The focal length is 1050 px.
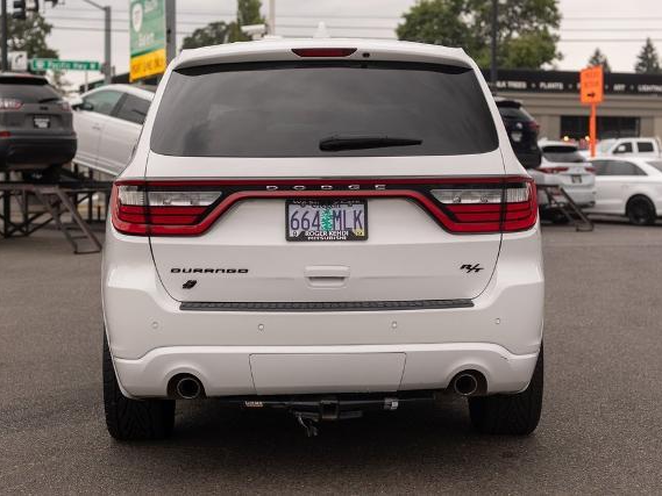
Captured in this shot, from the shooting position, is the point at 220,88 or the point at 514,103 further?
the point at 514,103

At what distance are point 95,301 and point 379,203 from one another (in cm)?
690

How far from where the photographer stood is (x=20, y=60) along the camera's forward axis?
1632 inches

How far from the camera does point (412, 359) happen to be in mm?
4234

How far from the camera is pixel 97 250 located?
54.1ft

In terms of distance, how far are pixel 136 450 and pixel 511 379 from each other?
6.17 feet

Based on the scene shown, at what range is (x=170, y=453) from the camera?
503 centimetres

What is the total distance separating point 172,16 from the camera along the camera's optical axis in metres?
25.0

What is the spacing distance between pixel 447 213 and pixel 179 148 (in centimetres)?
115

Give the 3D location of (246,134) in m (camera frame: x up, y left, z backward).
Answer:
(0.48, 0.36, -4.38)

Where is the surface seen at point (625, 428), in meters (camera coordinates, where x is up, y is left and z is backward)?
(-0.94, -1.54, -5.49)

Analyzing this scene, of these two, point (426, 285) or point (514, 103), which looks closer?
point (426, 285)

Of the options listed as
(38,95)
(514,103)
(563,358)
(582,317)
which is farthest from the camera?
(514,103)

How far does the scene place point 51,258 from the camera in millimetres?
15424

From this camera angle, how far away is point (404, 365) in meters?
4.24

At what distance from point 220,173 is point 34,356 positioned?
3.90 metres

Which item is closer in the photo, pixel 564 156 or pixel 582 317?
pixel 582 317

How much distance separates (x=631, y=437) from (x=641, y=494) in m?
0.91

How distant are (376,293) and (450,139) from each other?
729mm

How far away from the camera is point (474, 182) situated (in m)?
4.36

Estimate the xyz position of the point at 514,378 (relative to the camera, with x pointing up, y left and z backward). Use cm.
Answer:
(-55, -77, -442)

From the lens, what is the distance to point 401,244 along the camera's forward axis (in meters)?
4.29

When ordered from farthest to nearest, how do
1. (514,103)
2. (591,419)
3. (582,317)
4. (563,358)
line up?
(514,103), (582,317), (563,358), (591,419)
